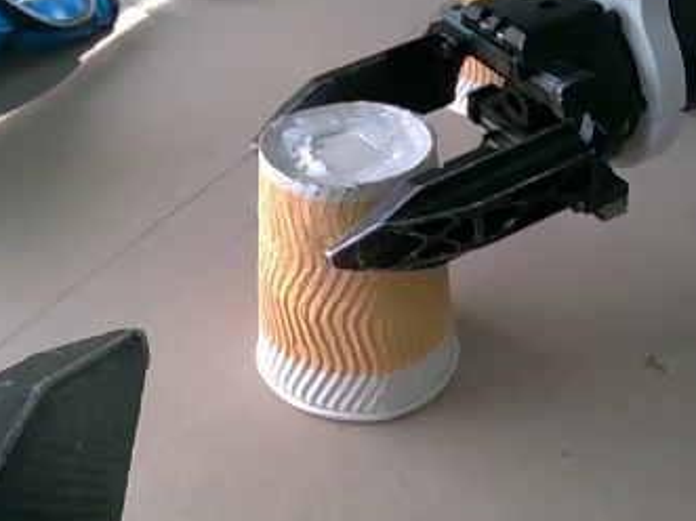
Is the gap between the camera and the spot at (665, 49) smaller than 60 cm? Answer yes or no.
yes
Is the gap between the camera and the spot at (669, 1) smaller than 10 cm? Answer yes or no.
no
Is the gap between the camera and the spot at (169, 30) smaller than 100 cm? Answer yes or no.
yes
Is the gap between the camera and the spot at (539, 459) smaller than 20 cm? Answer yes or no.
no
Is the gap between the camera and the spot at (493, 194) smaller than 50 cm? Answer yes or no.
yes
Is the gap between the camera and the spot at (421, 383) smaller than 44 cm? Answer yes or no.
yes
